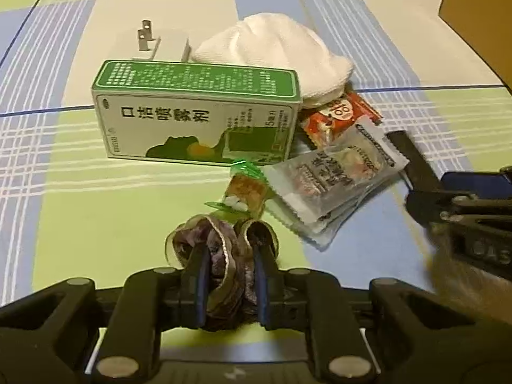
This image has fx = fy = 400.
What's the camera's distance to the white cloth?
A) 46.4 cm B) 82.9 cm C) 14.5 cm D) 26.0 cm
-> D)
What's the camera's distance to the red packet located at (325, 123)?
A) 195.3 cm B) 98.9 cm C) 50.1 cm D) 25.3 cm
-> D)
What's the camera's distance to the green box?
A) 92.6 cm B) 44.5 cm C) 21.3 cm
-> C)
